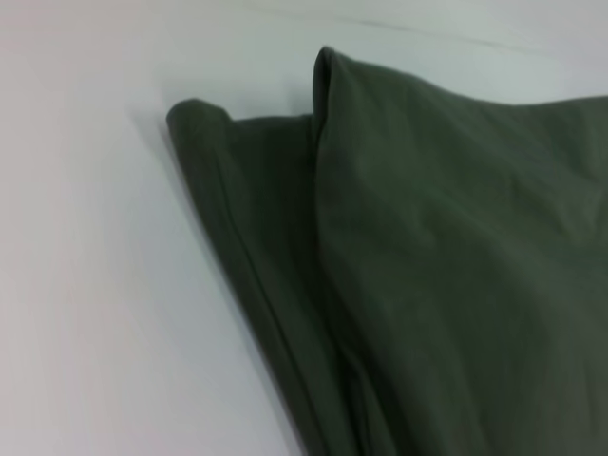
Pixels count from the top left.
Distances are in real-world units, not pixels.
How far do you reckon pixel (316, 233) is from pixel (294, 316)?
Answer: Around 4.8 cm.
Camera-wise, pixel (469, 355) or pixel (504, 126), which is closer?
Answer: Pixel (469, 355).
Farther one, pixel (522, 206) or pixel (87, 152)?
Answer: Pixel (522, 206).
Checking: how far is pixel (64, 140) from my camera right now?
Answer: Around 23.8 cm.
